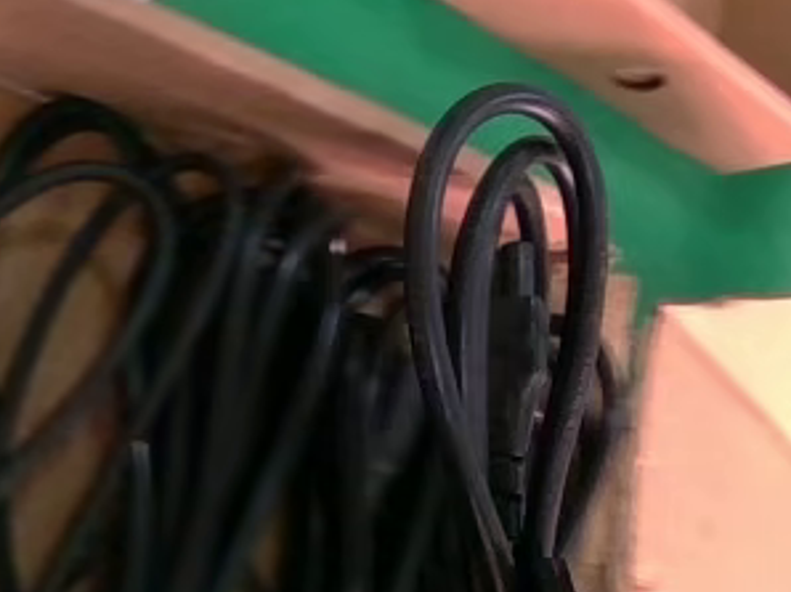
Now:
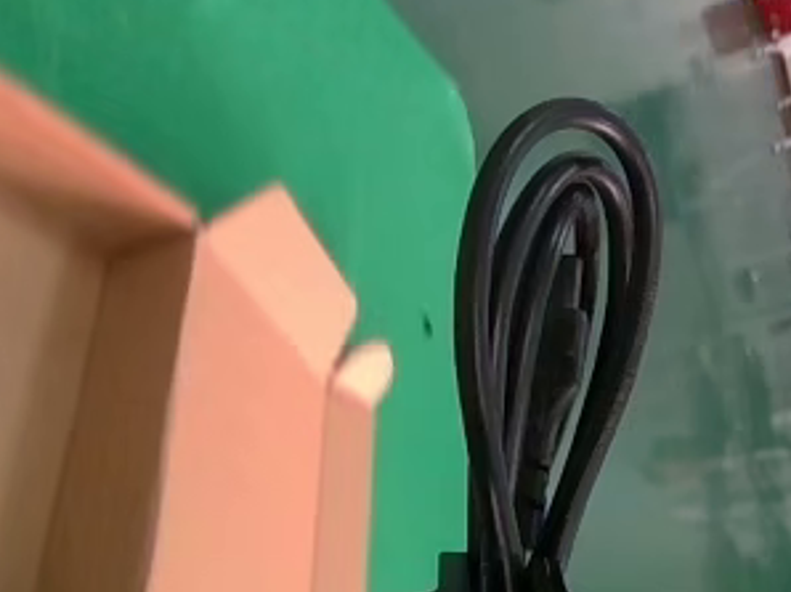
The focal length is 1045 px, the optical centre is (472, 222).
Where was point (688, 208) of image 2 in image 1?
out of view
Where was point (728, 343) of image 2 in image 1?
out of view
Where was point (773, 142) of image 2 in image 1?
out of view
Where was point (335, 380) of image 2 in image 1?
out of view
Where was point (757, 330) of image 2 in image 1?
out of view
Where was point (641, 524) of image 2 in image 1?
out of view
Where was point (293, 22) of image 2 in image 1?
out of view
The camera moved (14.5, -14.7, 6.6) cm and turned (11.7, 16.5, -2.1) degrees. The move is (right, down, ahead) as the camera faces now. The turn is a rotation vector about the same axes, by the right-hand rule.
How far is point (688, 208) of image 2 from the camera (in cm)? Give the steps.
In image 1: out of view, so can't triangulate
Depth ≈ 445.2 cm
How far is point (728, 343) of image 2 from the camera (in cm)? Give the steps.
In image 1: out of view, so can't triangulate
Depth ≈ 429.6 cm
